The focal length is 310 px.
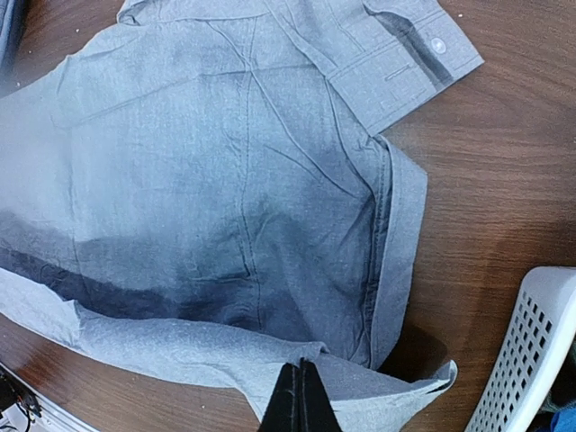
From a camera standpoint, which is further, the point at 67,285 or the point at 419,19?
the point at 67,285

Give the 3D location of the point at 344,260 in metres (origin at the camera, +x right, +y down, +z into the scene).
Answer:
(0.037, 0.033, 0.213)

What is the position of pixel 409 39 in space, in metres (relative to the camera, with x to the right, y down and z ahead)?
(0.081, -0.121, 0.177)

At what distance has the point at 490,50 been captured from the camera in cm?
17.9

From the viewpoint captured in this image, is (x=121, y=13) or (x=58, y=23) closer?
(x=121, y=13)

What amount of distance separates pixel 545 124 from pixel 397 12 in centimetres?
14.7

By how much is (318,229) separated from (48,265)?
32.8 cm

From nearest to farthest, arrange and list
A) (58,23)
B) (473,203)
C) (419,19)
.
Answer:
1. (419,19)
2. (473,203)
3. (58,23)

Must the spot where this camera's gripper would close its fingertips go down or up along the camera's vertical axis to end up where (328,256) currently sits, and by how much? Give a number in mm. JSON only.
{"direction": "up", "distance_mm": 25}

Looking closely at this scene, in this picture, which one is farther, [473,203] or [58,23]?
[58,23]

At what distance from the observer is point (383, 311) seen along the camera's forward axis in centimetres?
21.0

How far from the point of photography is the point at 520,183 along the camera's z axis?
0.621ft

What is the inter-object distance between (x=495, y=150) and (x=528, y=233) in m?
0.07

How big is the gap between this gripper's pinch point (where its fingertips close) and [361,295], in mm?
132

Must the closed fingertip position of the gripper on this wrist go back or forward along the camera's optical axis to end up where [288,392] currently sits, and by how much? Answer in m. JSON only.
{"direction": "back", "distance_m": 0.021}

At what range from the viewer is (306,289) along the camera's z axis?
21.7 centimetres

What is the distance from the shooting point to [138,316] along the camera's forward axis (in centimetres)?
26.4

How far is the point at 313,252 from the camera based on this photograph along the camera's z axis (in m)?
0.21

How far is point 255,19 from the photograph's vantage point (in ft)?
0.66

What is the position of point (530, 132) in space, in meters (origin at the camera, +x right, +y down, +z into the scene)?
(0.186, -0.064, 0.182)

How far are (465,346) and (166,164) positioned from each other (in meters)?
0.29

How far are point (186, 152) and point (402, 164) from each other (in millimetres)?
161

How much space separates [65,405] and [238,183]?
50.7 centimetres

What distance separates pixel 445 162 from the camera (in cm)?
20.0

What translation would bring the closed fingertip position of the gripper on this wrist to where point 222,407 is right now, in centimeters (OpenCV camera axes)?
(-7.4, 14.6, 17.6)

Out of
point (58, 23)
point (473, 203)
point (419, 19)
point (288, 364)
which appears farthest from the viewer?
point (58, 23)

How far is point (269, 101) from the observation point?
0.683 feet
